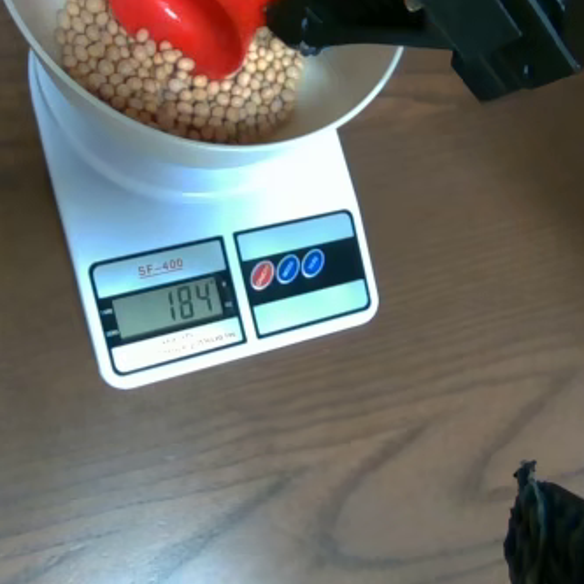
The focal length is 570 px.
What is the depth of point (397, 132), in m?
0.347
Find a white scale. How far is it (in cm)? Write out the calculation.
Location: (221, 258)
Edge pixels: (64, 226), (342, 157)
Span in pixels = sqrt((342 - 64)**2 + (226 - 157)**2) = 286 px
Real span ~ 14.8 cm
Depth = focal length * real span / span in pixels = 570 * 14.8 / 286 = 29.5 cm
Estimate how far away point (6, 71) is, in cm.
29.0
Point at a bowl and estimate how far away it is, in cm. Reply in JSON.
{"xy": [346, 74], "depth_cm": 25.0}
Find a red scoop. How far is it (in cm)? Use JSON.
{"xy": [209, 23], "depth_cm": 24.0}
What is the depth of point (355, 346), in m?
0.320
